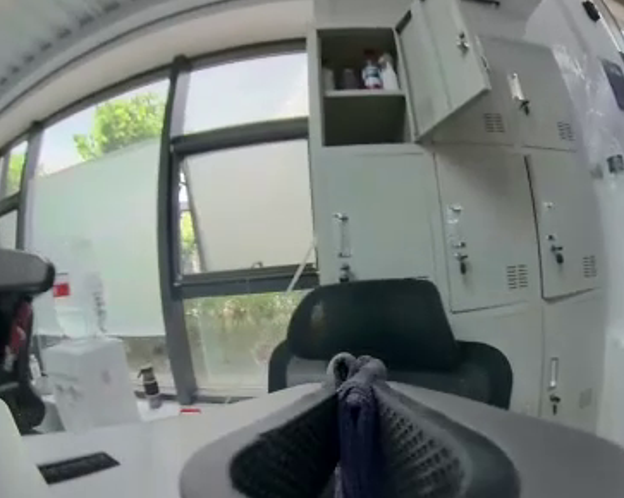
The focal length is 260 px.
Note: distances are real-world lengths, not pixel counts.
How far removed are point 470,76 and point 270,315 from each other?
54.91 inches

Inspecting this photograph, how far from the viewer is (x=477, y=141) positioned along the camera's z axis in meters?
0.619

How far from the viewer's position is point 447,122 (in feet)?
1.756

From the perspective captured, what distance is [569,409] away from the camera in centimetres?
51.2

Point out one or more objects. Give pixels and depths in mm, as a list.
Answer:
- open locker (375, 114): 804 mm

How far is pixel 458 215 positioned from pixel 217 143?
56.45 inches

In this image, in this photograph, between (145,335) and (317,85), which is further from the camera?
(145,335)

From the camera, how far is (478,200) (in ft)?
1.995

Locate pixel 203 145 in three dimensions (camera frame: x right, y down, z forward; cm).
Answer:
(-67.5, -63.2, 152.9)

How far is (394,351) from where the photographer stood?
0.460m

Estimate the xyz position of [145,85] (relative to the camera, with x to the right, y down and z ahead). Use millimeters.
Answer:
(-1285, -1212, 1666)

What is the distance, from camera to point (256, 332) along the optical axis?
147.8 centimetres

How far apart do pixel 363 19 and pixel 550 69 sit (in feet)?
3.437

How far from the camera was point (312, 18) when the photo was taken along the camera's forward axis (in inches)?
53.52

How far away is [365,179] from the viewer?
0.647m

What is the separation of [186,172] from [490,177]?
1.670 metres

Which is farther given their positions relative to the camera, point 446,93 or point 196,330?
point 196,330

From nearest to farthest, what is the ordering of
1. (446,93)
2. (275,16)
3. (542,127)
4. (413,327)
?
(413,327), (446,93), (542,127), (275,16)
